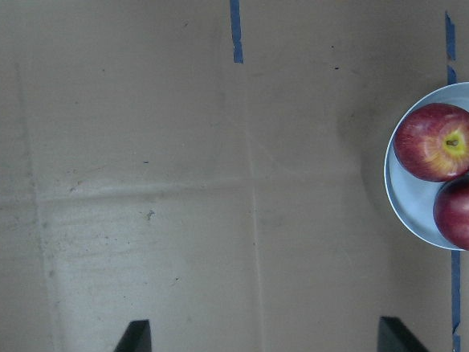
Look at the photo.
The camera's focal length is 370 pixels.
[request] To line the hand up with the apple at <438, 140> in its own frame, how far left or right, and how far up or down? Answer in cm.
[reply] 18.0 centimeters to the right and 8.6 centimeters up
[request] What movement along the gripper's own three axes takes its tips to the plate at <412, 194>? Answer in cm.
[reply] 18.6 centimeters to the right, 2.7 centimeters up and 26.2 centimeters forward
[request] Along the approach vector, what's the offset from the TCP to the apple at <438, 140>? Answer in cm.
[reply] 20.2 centimeters
